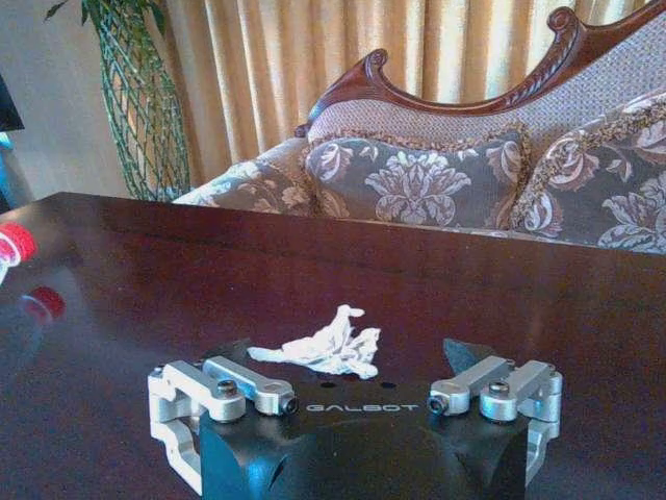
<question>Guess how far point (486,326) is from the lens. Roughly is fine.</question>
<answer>247 mm</answer>
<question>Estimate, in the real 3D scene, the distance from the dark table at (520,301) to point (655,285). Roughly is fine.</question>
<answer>92 mm</answer>
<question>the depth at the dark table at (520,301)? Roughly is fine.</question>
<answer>264 mm</answer>
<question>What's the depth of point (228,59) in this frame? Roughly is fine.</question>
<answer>2183 mm</answer>
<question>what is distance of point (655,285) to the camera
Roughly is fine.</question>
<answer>268 mm</answer>
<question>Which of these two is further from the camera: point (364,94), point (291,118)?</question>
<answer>point (291,118)</answer>
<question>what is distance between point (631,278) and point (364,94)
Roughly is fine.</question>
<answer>1327 mm</answer>
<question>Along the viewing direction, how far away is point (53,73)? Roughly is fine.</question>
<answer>2154 mm</answer>
